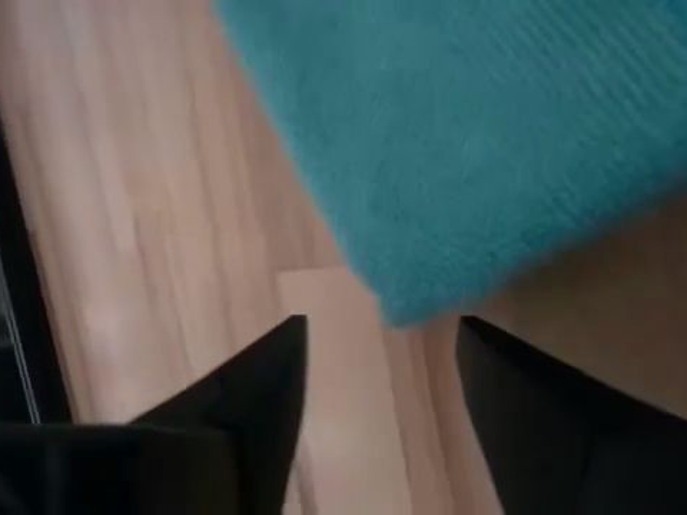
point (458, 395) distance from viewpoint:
12.1 cm
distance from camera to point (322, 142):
13.4 cm
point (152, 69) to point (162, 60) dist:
0.8 cm
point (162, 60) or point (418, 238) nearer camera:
Point (418, 238)
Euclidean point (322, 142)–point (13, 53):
25.3 cm
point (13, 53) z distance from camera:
27.6 cm
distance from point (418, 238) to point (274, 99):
6.4 cm
